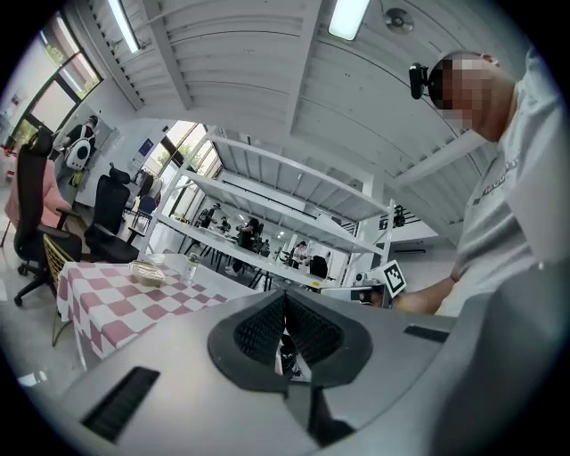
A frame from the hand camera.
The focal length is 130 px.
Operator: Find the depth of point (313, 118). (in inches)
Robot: 56.6 inches
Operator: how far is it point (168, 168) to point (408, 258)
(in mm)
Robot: 8472 millimeters
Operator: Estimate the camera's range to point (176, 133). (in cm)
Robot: 315.0 centimeters
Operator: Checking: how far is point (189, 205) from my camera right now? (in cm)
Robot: 526.9 centimeters
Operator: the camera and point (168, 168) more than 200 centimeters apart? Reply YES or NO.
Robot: YES
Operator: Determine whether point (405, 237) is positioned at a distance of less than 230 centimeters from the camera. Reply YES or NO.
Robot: NO
